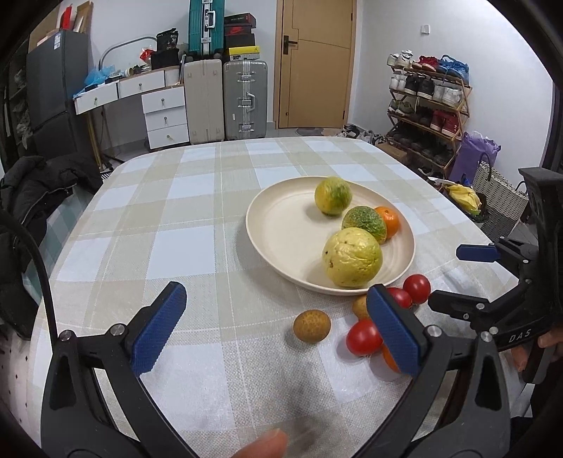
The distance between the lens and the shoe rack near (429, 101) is 134.4 centimetres.
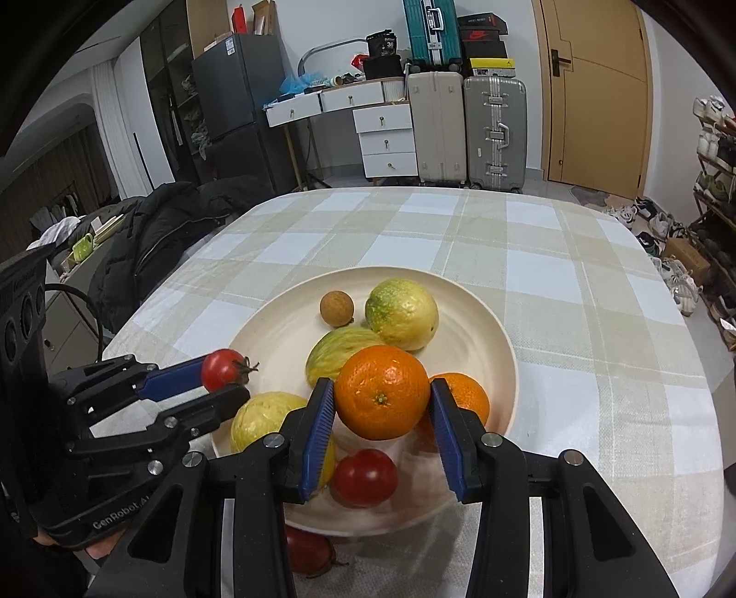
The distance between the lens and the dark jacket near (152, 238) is 55.3 centimetres.
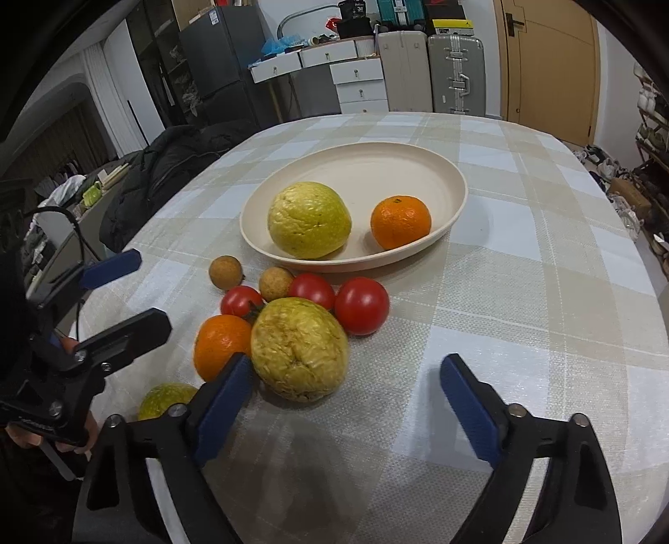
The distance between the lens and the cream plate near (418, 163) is 24.8 centimetres.
